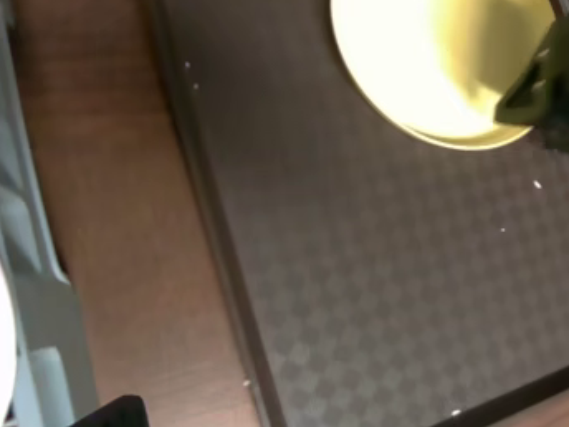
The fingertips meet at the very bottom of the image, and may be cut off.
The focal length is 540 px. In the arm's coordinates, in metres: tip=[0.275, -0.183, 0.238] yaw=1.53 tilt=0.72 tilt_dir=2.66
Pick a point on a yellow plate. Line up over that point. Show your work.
Yellow plate: pixel (444, 14)
Where the gripper would land: (218, 361)
Error right in the picture ≈ 0.148 m
Error up in the picture ≈ 0.253 m
Picture right, in the arm's axes = (cos(yaw), sin(yaw)) = (cos(1.53), sin(1.53)) = (0.041, 0.999)
Picture up, in the arm's axes = (-sin(yaw), cos(yaw)) = (-0.999, 0.041)
Move = error right · picture right + error up · picture up = 0.148 · (0.041, 0.999) + 0.253 · (-0.999, 0.041) = (-0.247, 0.158) m
Goal = tip + move = (0.275, -0.183) + (-0.247, 0.158) = (0.028, -0.025) m
Distance to move = √((-0.247)² + 0.158²) = 0.293 m
Lined up before the move (within 0.02 m)? 0.293 ≥ 0.02, so no
